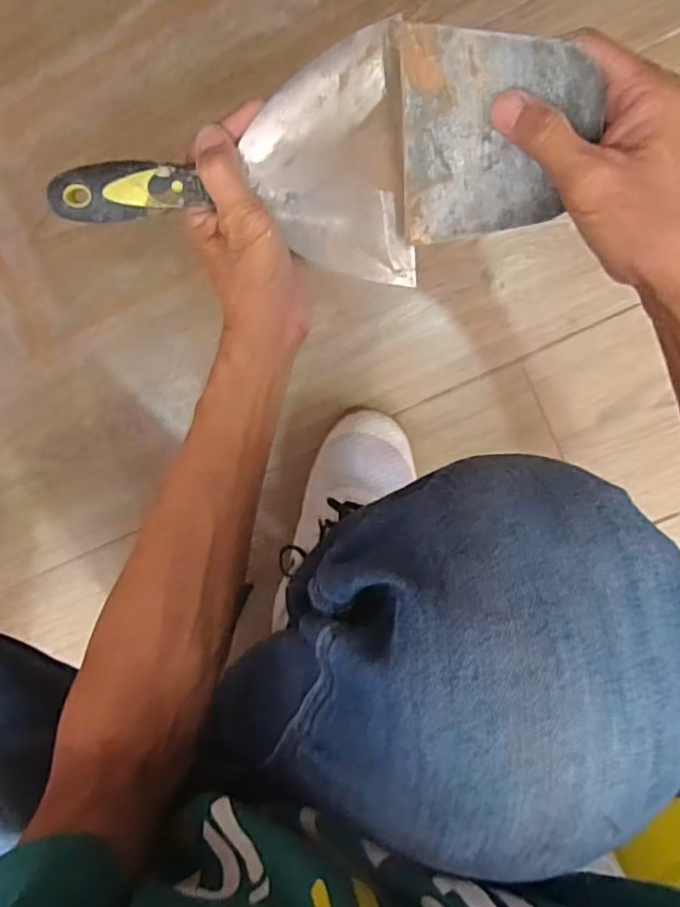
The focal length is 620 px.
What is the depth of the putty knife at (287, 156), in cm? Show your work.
Edge pixels: (47, 184), (400, 184)
Physical span across the line of sight ≈ 20.5 cm
Apparent span = 400 − 47 = 353 px
Distance from the camera = focal length × physical span / apparent span = 620 × 20.5 / 353 = 36.0 cm
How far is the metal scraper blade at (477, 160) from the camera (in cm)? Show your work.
Edge pixels: (437, 23), (437, 243)
Physical span across the line of sight ≈ 11.3 cm
Apparent span = 243 − 23 = 220 px
Distance from the camera = focal length × physical span / apparent span = 620 × 11.3 / 220 = 31.8 cm
